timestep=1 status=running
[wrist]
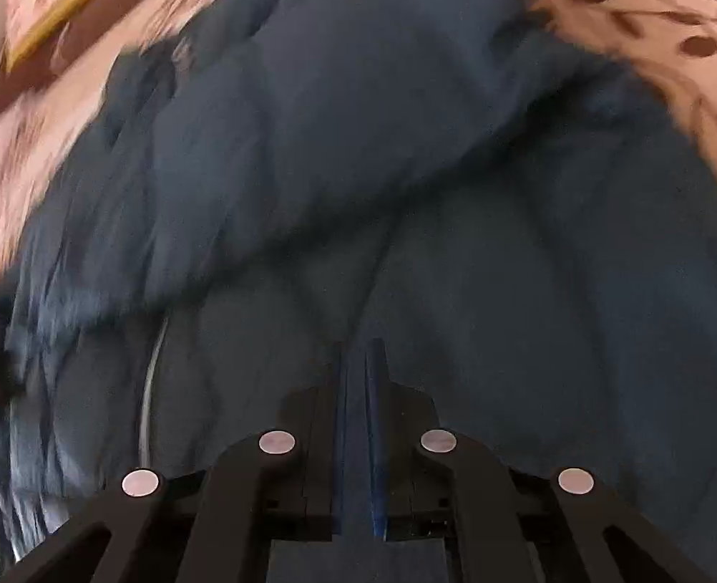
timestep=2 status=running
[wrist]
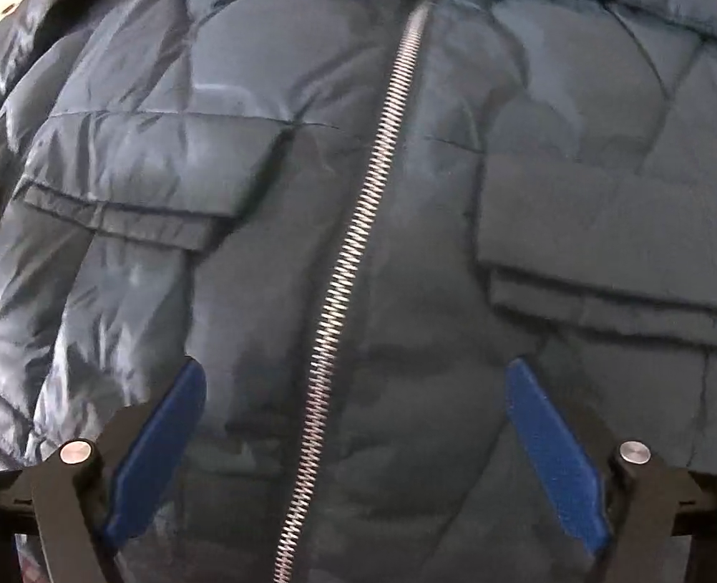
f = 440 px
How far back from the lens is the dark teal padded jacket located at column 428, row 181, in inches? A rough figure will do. 6
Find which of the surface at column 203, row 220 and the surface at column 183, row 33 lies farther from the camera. surface at column 183, row 33
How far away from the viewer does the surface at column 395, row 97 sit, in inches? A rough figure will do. 6
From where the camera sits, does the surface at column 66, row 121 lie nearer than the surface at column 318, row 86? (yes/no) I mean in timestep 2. no
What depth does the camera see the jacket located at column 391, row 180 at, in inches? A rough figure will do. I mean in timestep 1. 7
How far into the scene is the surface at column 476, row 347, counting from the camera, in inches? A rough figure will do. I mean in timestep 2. 5
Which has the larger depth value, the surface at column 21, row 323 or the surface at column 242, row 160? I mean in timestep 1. surface at column 21, row 323
